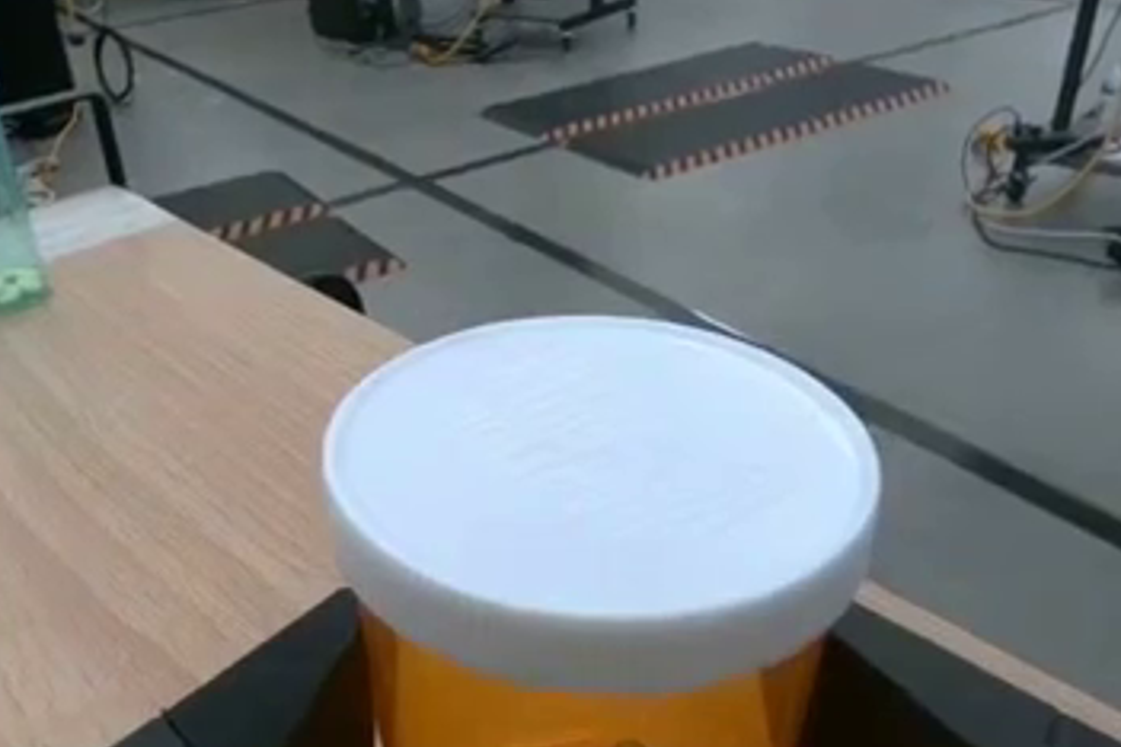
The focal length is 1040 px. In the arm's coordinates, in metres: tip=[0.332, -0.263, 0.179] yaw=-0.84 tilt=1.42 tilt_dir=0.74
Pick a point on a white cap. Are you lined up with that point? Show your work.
White cap: pixel (598, 483)
Where the gripper would land if it went straight down: (582, 642)
Error right in the picture ≈ 0.001 m
Error up in the picture ≈ -0.011 m (measured parallel to the ground, though from here the point appears above the landing spot)
Picture right, in the arm's axes = (cos(yaw), sin(yaw)) = (cos(-0.84), sin(-0.84)) = (0.667, -0.745)
Picture up, in the arm's axes = (-sin(yaw), cos(yaw)) = (0.745, 0.667)
Move = error right · picture right + error up · picture up = 0.001 · (0.667, -0.745) + (-0.011) · (0.745, 0.667) = (-0.008, -0.008) m
Target = tip + move = (0.332, -0.263) + (-0.008, -0.008) = (0.324, -0.271) m
Distance to move = √((-0.008)² + (-0.008)²) = 0.011 m
Lined up (within 0.02 m)? 0.011 < 0.02, so yes
